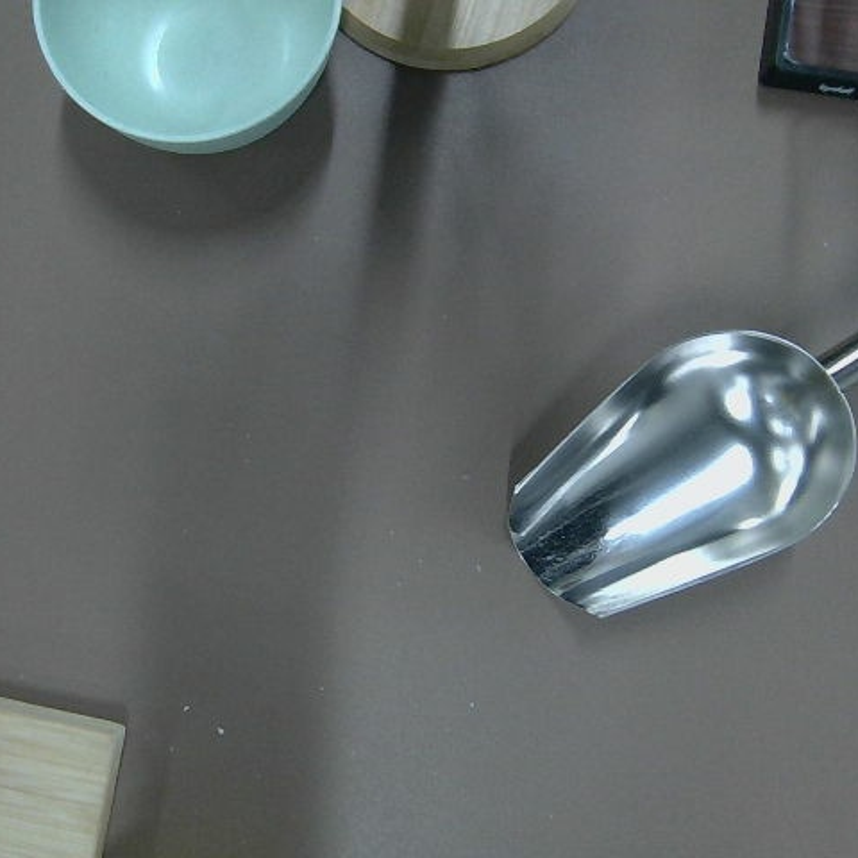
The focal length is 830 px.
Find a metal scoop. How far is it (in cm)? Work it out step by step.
Pixel: (715, 460)
Endpoints: (688, 342), (772, 551)
Apparent size = √((772 − 688)² + (551 − 342)²) = 225 px
Real size ≈ 9.6 cm
Distance from the camera = focal length × real size / apparent size = 830 × 9.6 / 225 = 35.4 cm
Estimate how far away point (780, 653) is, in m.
0.38
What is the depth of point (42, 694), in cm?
39.0
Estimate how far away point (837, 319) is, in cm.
38.8
